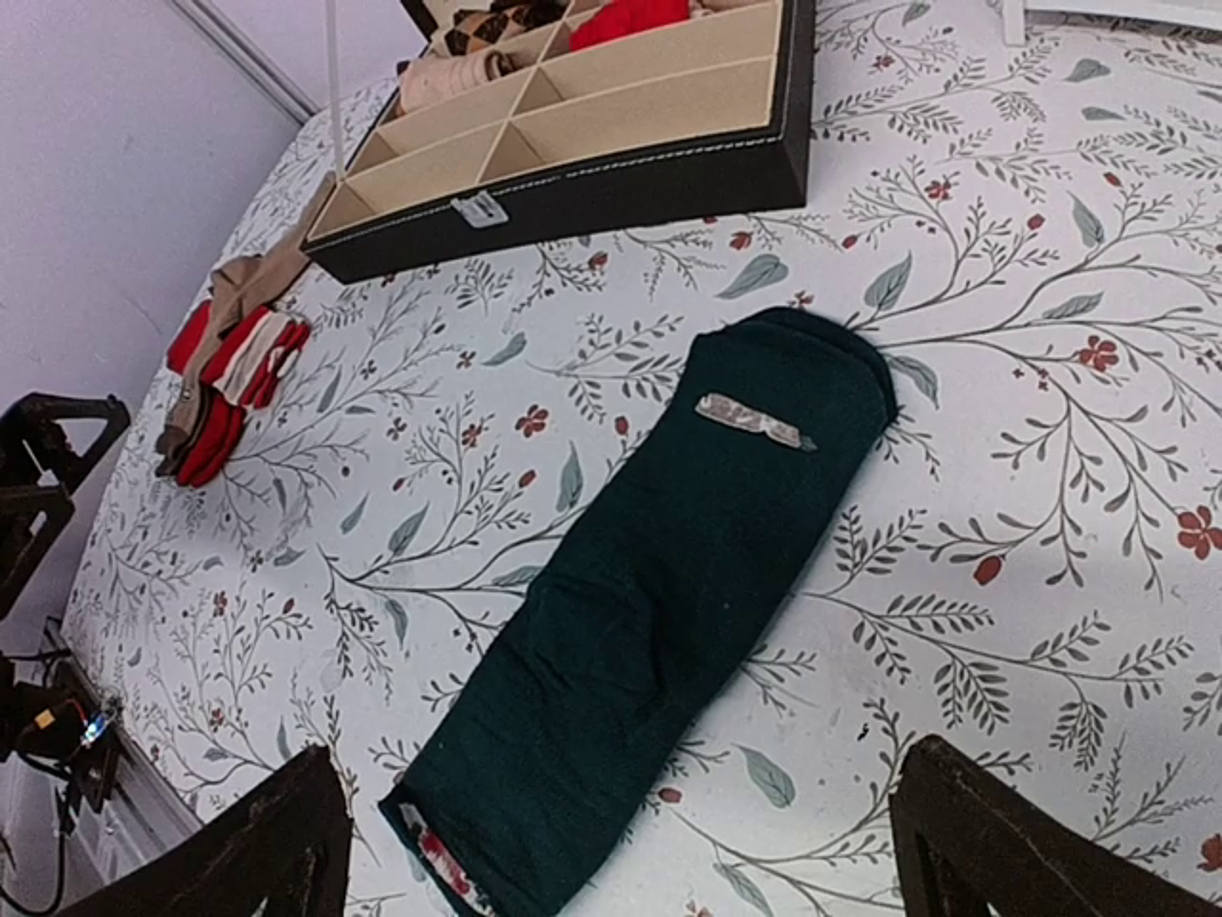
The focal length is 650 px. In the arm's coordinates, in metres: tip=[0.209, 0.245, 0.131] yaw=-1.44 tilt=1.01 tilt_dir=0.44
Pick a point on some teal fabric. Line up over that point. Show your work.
Teal fabric: at (655, 597)
Where the gripper would land: (791, 773)
Offset right in the picture ≈ -0.037 m
Offset up in the picture ≈ 0.064 m
Picture right, in the arm's axes = (cos(yaw), sin(yaw)) = (cos(-1.44), sin(-1.44)) = (0.130, -0.991)
Picture up, in the arm's axes = (-sin(yaw), cos(yaw)) = (0.991, 0.130)
Move = offset right * picture right + offset up * picture up = -0.037 * (0.130, -0.991) + 0.064 * (0.991, 0.130) = (0.059, 0.045) m
Target = tip + move = (0.209, 0.245) + (0.059, 0.045) = (0.268, 0.290) m
Length of the move = sqrt(0.059^2 + 0.045^2) = 0.074 m
Lined up already (within 0.02 m)? 0.074 >= 0.02, so no
